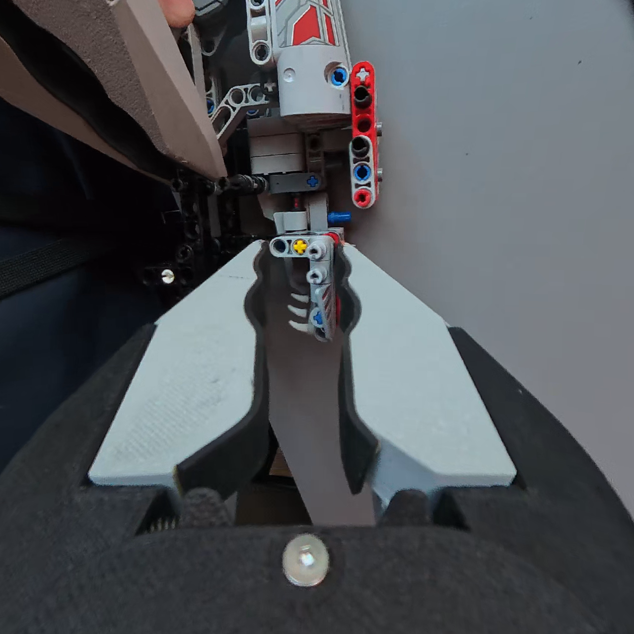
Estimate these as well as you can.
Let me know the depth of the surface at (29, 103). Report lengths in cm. It's roughly 11.8 cm from the lens.
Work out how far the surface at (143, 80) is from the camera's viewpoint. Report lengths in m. The surface at (143, 80) sits about 0.105 m away.
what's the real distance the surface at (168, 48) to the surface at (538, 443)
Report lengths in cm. 13.0 cm
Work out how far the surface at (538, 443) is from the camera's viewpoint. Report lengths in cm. Around 7.2 cm.
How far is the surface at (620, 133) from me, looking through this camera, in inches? It's 5.5 in away.
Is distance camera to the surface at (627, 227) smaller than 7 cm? No.
